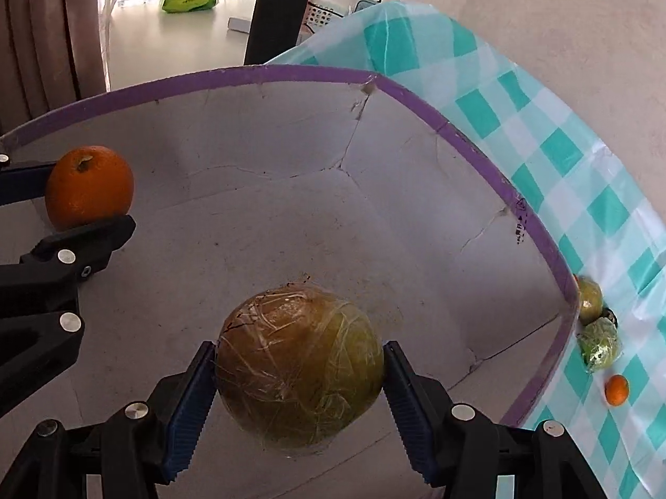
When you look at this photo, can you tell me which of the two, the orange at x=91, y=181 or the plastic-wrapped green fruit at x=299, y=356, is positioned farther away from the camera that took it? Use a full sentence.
Given the orange at x=91, y=181 and the plastic-wrapped green fruit at x=299, y=356, the farther one from the lens is the orange.
